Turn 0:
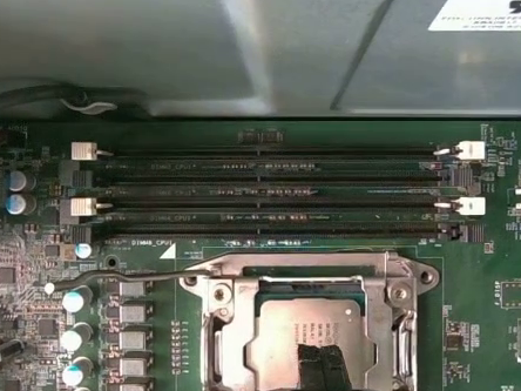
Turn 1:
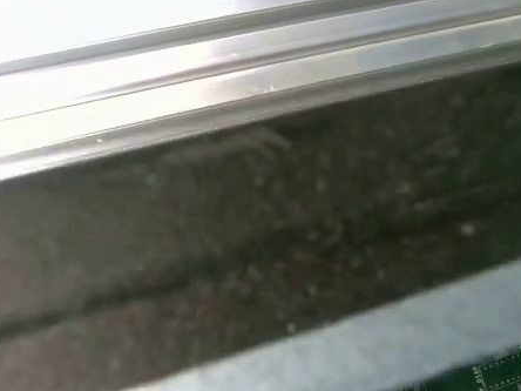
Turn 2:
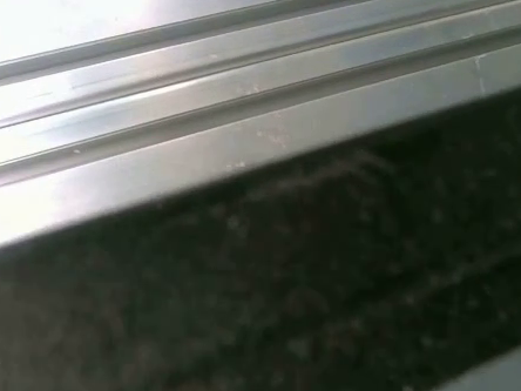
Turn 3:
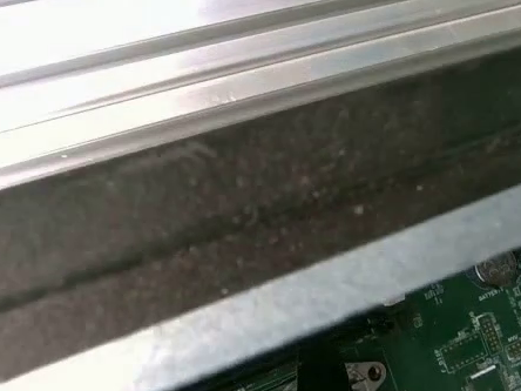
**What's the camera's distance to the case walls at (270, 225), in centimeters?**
Roughly 3.9 cm.

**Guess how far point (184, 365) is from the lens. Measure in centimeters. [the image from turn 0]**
Roughly 18.9 cm.

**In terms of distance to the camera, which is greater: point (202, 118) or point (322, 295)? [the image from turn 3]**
Point (202, 118).

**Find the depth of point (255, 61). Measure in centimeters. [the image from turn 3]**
Roughly 22.3 cm.

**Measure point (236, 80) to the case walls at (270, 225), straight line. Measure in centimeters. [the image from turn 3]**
Roughly 19.1 cm.

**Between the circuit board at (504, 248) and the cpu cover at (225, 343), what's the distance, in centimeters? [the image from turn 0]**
Roughly 11.6 cm.

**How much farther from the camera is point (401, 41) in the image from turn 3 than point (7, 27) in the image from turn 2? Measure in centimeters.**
3.9 cm.

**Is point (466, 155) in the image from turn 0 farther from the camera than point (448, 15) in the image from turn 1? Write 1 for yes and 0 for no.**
0

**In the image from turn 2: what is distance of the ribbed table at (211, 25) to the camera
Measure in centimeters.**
Roughly 20.5 cm.

